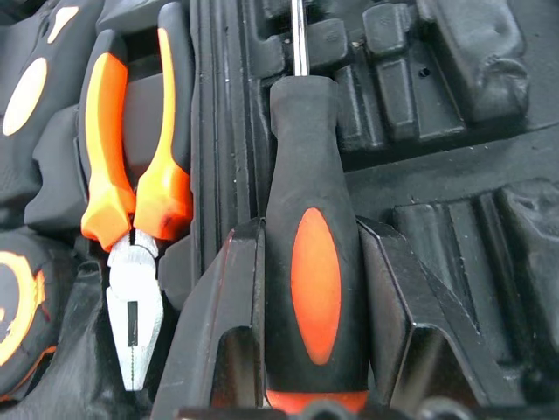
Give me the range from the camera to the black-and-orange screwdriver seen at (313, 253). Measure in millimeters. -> 77
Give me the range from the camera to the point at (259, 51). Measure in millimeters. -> 130
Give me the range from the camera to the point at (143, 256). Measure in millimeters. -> 119
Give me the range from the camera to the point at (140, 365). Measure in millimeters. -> 110
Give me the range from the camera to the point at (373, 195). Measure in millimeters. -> 114
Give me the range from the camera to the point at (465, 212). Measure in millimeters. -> 101
